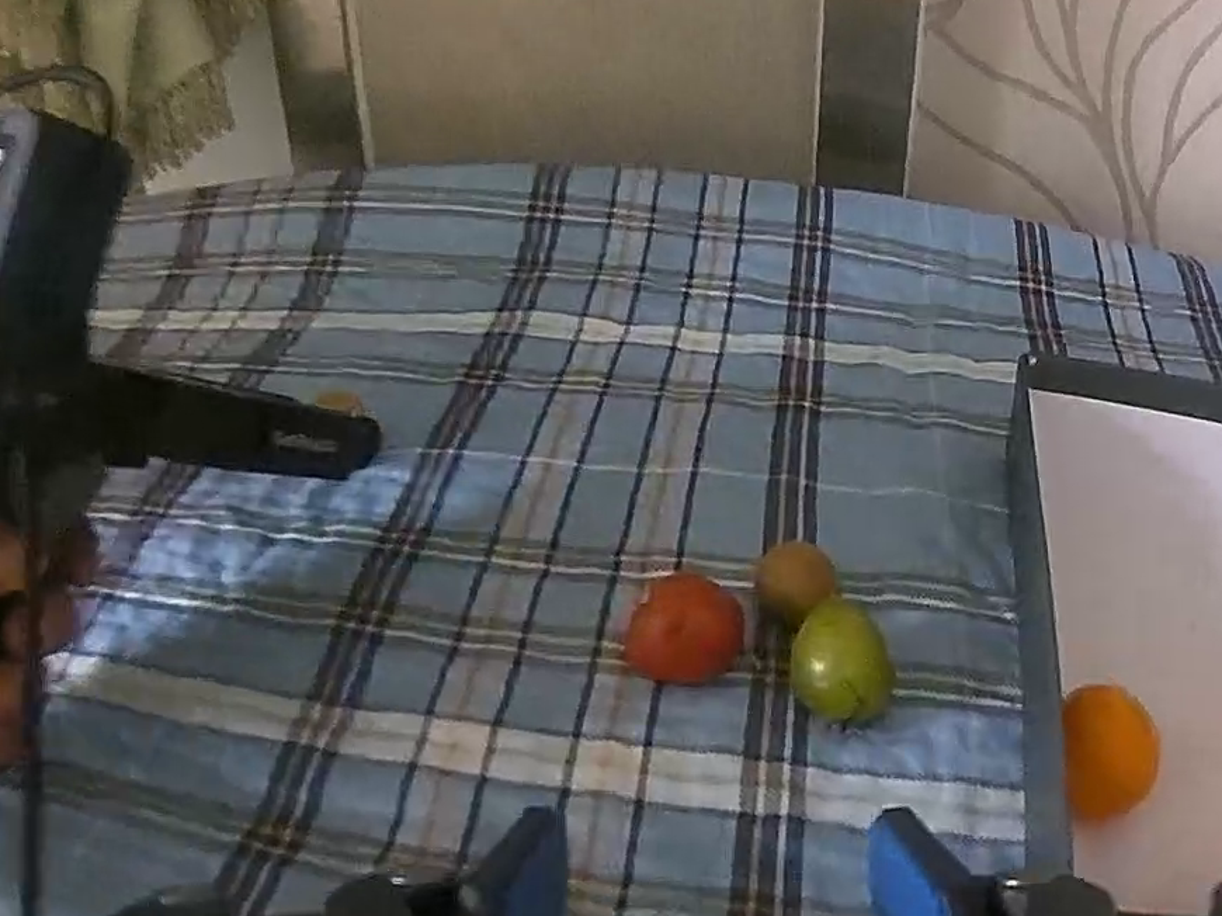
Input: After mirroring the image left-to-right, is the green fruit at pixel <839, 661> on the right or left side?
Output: left
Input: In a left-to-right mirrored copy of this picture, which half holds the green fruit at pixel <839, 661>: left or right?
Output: left
